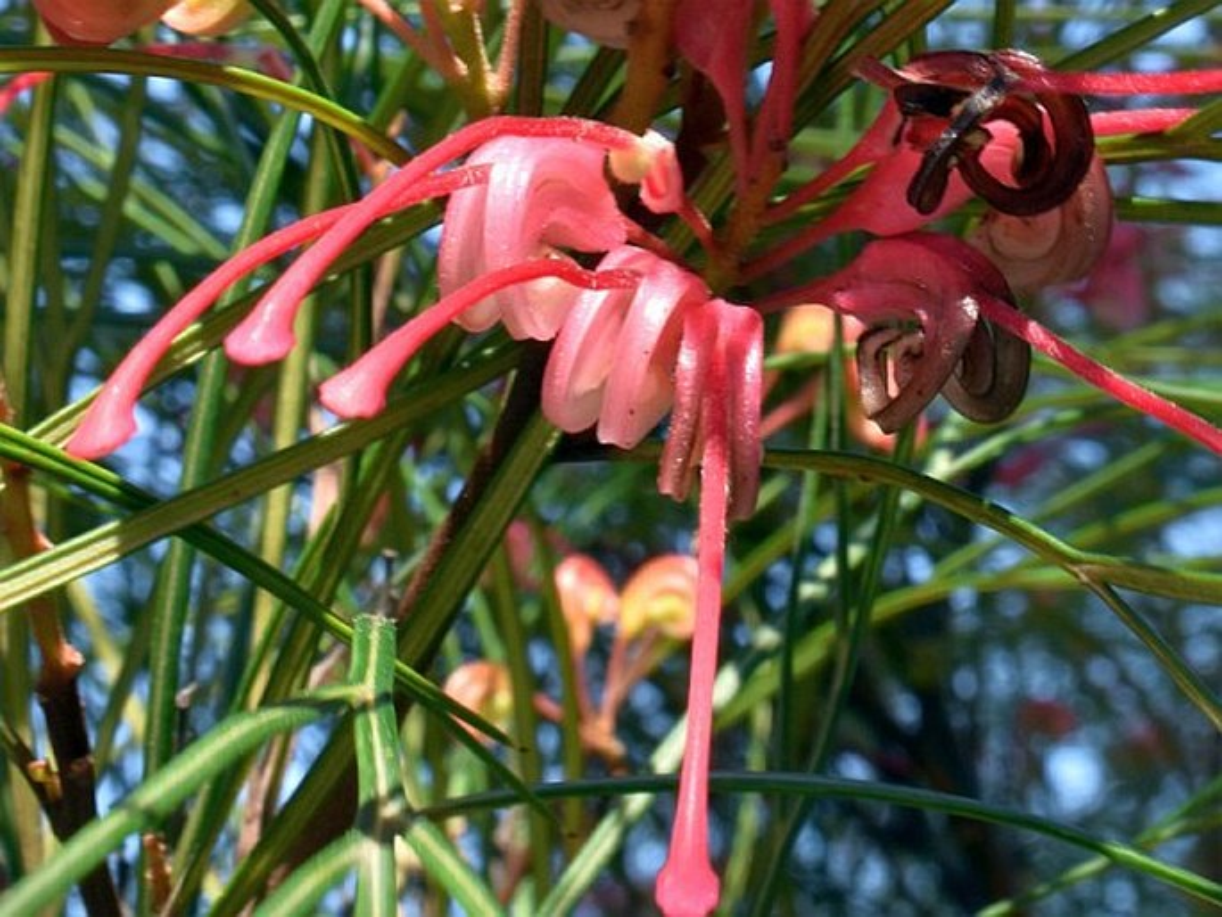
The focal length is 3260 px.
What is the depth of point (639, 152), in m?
0.197
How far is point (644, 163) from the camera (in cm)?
19.7
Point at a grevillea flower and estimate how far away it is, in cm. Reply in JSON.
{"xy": [329, 247], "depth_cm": 18.2}
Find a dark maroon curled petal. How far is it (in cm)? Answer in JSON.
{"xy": [955, 145], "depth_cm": 19.5}
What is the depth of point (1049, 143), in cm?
19.7
